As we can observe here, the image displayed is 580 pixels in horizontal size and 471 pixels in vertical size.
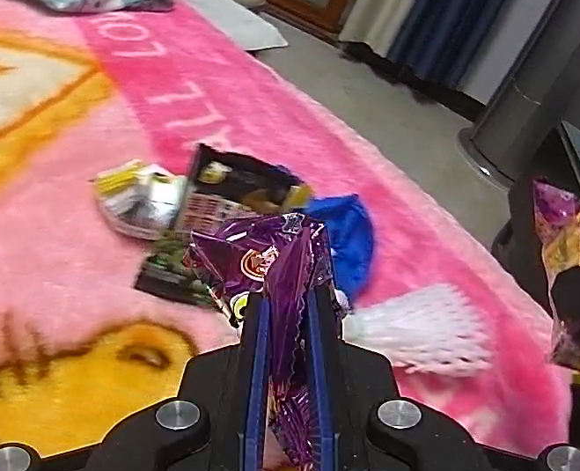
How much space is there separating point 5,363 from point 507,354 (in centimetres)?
27.5

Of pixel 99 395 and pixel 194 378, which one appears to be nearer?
pixel 194 378

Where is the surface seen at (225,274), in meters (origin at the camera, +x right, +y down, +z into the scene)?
(-0.016, 0.010, 0.136)

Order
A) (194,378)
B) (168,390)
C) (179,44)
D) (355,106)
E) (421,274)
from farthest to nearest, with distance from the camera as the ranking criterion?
(355,106) > (179,44) > (421,274) > (168,390) > (194,378)

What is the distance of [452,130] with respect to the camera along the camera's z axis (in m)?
2.09

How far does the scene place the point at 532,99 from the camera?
1.75 meters

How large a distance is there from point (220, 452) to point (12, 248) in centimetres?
19.2

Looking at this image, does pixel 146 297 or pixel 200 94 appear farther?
pixel 200 94

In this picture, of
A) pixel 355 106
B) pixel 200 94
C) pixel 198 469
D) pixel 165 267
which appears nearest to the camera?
pixel 198 469

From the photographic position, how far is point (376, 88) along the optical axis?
208.2 centimetres

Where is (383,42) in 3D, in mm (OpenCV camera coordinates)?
(378, -767, 2056)

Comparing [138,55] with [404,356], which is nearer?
[404,356]

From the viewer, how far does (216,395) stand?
87 millimetres

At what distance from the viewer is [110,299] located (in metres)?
0.23

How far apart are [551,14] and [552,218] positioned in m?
1.83

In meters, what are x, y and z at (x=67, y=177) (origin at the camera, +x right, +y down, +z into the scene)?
(-0.120, -0.030, 0.273)

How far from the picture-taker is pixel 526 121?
1.78 meters

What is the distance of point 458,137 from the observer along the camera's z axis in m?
2.04

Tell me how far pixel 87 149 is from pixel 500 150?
6.016 ft

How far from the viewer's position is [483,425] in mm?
262

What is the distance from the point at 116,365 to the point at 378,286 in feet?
0.54

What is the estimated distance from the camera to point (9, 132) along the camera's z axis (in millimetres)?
277

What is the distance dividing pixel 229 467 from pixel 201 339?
0.17 metres
